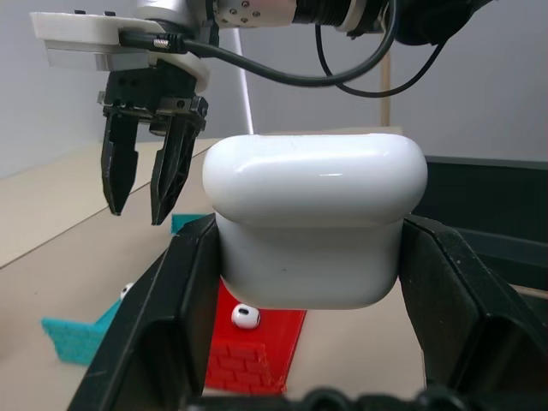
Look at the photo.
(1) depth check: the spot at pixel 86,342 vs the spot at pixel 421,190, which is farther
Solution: the spot at pixel 86,342
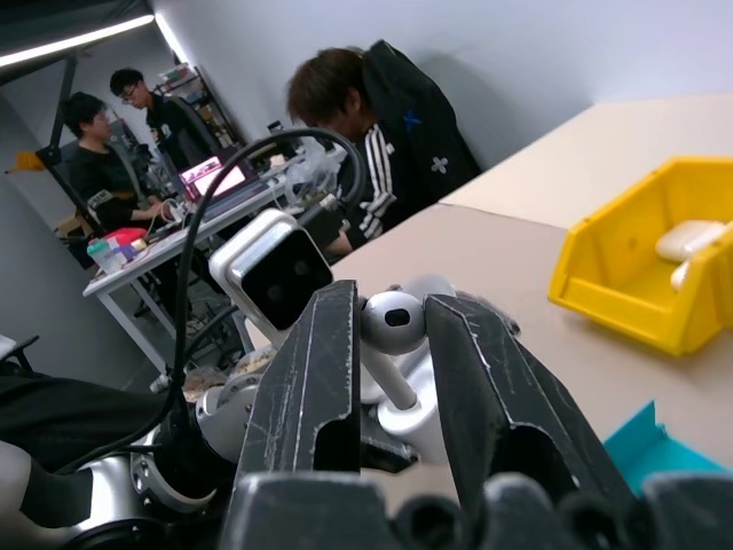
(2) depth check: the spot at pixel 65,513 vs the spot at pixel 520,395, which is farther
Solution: the spot at pixel 65,513
